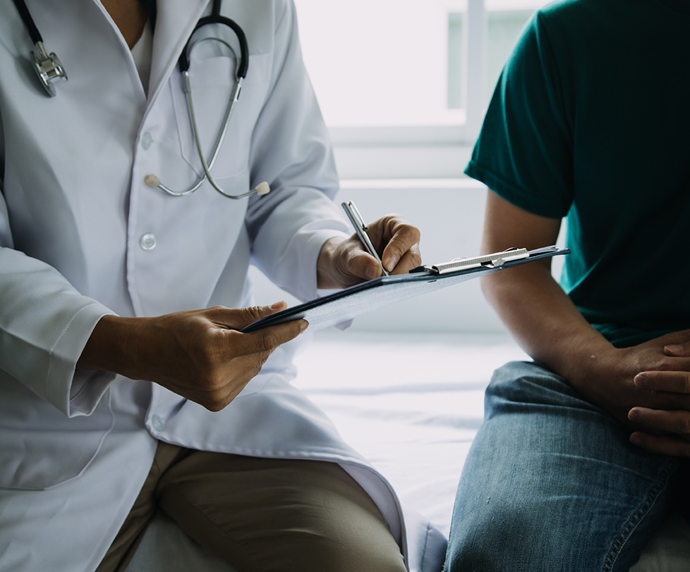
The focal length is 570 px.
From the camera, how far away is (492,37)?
2250 mm

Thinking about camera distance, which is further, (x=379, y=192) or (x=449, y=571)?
(x=379, y=192)

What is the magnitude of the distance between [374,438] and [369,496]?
15.3 inches

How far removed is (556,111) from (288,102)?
0.48 meters

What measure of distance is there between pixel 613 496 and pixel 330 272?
20.3 inches

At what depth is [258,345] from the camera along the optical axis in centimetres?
64

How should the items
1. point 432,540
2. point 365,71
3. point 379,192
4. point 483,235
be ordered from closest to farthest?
point 432,540
point 483,235
point 379,192
point 365,71

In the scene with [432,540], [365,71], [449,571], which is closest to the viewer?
[449,571]

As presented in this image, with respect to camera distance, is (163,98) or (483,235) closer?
(163,98)

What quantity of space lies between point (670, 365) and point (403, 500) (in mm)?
502

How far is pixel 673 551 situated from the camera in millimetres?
779

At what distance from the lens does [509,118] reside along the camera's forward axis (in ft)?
3.47

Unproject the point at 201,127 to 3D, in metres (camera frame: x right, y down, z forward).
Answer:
(-0.23, -0.25, 0.90)

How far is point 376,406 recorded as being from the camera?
54.2 inches

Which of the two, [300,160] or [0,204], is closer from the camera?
[0,204]

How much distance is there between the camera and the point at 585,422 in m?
0.88

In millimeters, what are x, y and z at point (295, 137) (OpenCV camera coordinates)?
(-88, -267, 1027)

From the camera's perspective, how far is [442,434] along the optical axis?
1251 millimetres

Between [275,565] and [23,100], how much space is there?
0.69 m

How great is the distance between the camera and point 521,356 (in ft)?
5.33

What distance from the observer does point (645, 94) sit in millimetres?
969

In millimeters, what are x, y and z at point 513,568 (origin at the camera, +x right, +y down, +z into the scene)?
(209, 350, 711)

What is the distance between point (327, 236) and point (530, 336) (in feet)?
1.29
